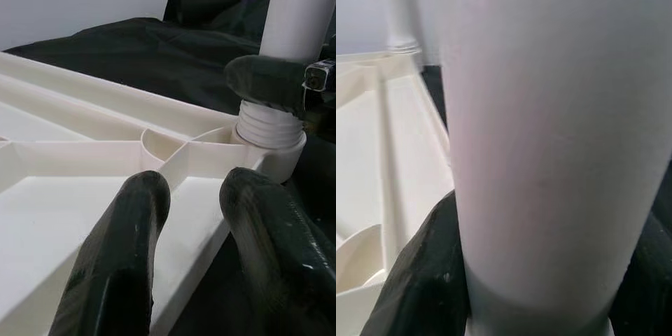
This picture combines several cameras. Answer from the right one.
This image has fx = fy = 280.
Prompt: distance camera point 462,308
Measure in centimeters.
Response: 6.2 cm

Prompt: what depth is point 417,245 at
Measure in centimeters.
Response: 6.1 cm

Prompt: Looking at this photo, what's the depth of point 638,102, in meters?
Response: 0.046 m

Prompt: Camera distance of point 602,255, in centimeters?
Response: 5.2 cm

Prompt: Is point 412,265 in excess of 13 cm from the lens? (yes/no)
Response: No

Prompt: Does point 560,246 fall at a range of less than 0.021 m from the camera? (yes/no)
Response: No

